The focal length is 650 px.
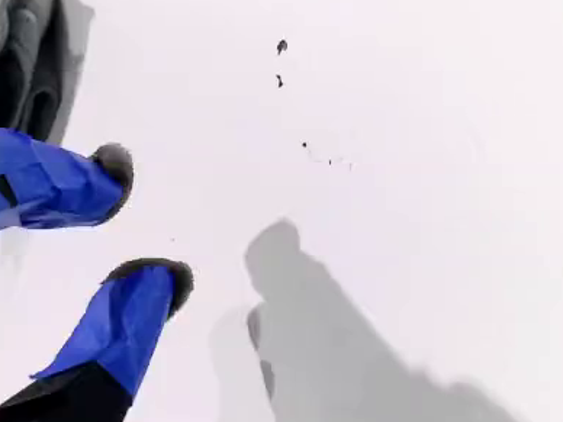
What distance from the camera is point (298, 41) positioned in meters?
0.154

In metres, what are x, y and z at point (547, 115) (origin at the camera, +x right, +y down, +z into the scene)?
(0.042, -0.015, 0.108)

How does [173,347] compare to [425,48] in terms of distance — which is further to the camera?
[173,347]

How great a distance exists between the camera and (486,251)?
11.2 centimetres

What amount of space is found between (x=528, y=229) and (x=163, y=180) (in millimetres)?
118

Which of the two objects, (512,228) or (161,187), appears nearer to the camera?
(512,228)

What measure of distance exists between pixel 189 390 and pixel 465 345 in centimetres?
8.6

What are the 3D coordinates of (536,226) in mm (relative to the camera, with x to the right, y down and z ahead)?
(39, 2, 107)

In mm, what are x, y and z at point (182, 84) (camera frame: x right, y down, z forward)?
(-30, -38, 196)

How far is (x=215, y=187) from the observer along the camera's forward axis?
17.5 cm

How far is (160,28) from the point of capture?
0.212 meters

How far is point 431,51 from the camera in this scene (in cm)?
12.4

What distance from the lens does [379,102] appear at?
132 millimetres

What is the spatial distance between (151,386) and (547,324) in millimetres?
121

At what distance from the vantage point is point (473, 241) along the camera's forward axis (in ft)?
0.373

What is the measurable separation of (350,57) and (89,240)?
0.456 ft

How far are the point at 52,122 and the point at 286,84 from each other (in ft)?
0.579

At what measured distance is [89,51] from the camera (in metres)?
0.264

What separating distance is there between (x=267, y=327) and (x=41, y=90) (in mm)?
202

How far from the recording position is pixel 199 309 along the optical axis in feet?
0.570

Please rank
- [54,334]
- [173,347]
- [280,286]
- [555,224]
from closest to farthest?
[555,224], [280,286], [173,347], [54,334]

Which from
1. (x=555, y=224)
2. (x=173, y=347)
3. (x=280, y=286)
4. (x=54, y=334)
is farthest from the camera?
(x=54, y=334)

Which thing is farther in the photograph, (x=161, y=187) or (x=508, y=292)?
(x=161, y=187)
